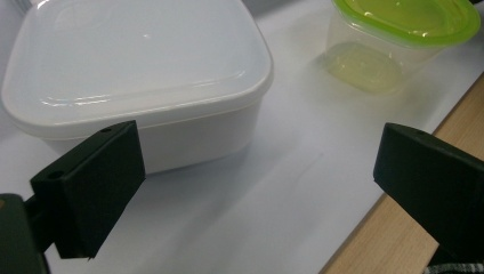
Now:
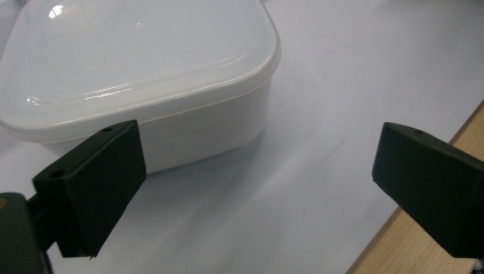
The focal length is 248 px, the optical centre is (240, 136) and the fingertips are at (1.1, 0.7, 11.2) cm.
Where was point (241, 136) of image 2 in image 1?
[232, 145]
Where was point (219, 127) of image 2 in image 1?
[213, 135]
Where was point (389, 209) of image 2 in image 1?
[358, 217]
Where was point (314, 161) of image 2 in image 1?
[296, 171]
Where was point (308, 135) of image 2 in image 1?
[291, 148]
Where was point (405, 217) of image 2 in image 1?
[371, 225]
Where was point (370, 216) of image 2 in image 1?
[341, 223]
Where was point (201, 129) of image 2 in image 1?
[196, 137]
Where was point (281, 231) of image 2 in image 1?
[265, 234]
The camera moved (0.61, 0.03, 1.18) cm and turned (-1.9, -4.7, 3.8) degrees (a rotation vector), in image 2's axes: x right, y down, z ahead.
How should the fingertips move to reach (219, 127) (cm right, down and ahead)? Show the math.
Same point in image 1: (213, 135)
Lens distortion: small
Without the rotation = (213, 135) rotated by (1.9, 4.7, -3.8) degrees = (233, 128)
Disparity in x = 233 − 219 = 14 px
Pixels from centre = 233 − 240 = -7 px
Depth = (focal length × move right − pixels from centre × move ahead) ÷ disparity = (248 × 0.61 − (-7) × 1.18) ÷ 14 = (151.28 − (-8.26)) ÷ 14 = 159.54 ÷ 14 = 11.4 cm
Right of the camera = (x − centre x) × depth ÷ focal length = (219 − 240) × 11.4 ÷ 248 = -1.0 cm
Down from the camera = (y − centre y) × depth ÷ focal length = (127 − 136) × 11.4 ÷ 248 = -0.4 cm
Offset = (right, down, depth) − fingertips = (-1.0, -0.4, 11.4) − (1.1, 0.7, 11.2) = (-2.1, -1.1, 0.2) cm
Between the fingers? maybe
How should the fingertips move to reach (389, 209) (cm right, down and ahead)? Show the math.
Same point in image 1: (358, 217)
Lens distortion: small
Without the rotation = (358, 217) rotated by (1.9, 4.7, -3.8) degrees = (388, 202)
Disparity in y = 202 − 209 = -7 px, too small to triangulate
Depth ≈ 13.0 cm
Right of the camera = (x − centre x) × depth ÷ focal length = (389 − 240) × 13.0 ÷ 248 = 7.8 cm
Down from the camera = (y − centre y) × depth ÷ focal length = (209 − 136) × 13.0 ÷ 248 = 3.8 cm
Offset = (right, down, depth) − fingertips = (7.8, 3.8, 13.0) − (1.1, 0.7, 11.2) = (6.7, 3.1, 1.8) cm
Between the fingers? no
